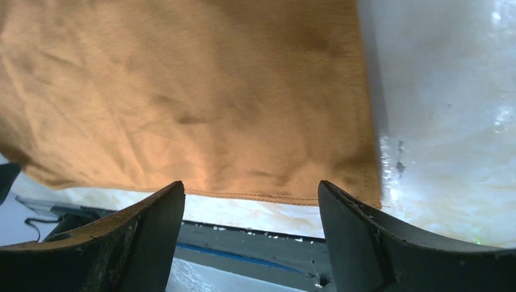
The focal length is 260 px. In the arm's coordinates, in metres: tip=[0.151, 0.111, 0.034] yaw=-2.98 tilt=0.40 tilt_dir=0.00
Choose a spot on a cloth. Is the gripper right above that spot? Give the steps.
Cloth: at (203, 92)
Going straight down, the gripper lands at: (266, 154)
Error right in the picture: about -0.039 m
Error up in the picture: about 0.037 m
Picture right, in the arm's axes = (cos(yaw), sin(yaw)) = (cos(-2.98), sin(-2.98)) = (-0.987, -0.161)
Picture up, in the arm's axes = (-sin(yaw), cos(yaw)) = (0.161, -0.987)
Move = error right * picture right + error up * picture up = -0.039 * (-0.987, -0.161) + 0.037 * (0.161, -0.987) = (0.044, -0.030) m
New position = tip + move = (0.151, 0.111) + (0.044, -0.030) = (0.195, 0.081) m
Length of the move = sqrt(0.044^2 + (-0.030)^2) = 0.053 m
Lined up (within 0.02 m)? 0.053 >= 0.02, so no
